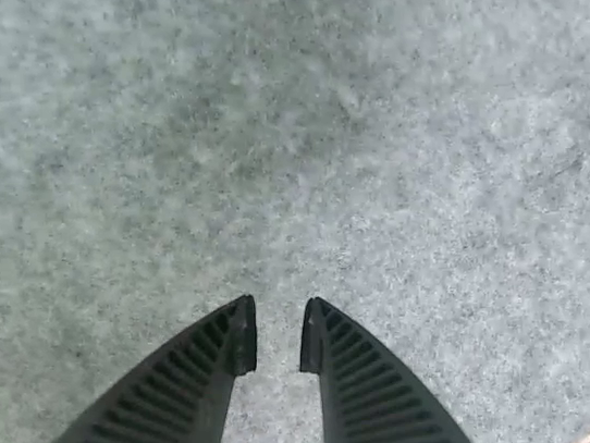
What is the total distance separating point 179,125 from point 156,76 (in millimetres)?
17

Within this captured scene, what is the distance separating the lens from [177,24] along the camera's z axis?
0.162m

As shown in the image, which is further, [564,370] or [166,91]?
[564,370]

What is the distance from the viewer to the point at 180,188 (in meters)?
0.169

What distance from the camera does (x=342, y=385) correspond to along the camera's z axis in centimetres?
9.7

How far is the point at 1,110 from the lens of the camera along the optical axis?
160 mm

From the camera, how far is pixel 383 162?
0.575 feet

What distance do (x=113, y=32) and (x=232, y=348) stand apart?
11.1 cm

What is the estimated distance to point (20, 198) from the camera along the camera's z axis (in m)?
0.165

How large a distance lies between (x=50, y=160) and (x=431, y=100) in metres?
0.131

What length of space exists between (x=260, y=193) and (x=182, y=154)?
0.030 m

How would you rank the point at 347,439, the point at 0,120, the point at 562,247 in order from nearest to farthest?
1. the point at 347,439
2. the point at 0,120
3. the point at 562,247

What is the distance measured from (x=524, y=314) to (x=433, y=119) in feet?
0.271

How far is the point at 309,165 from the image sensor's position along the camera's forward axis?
0.173 metres

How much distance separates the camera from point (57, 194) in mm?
165

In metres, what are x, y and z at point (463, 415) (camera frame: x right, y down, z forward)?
(0.066, 0.077, 0.193)

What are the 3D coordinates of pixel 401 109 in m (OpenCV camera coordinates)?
(0.037, -0.039, 0.173)

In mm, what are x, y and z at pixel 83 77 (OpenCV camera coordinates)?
(-69, -47, 162)

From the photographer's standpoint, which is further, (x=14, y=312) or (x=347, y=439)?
(x=14, y=312)

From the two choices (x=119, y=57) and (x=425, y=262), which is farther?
(x=425, y=262)

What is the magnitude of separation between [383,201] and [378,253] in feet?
0.062

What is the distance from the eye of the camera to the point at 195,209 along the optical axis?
0.170 meters

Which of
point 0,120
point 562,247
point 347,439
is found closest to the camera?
point 347,439
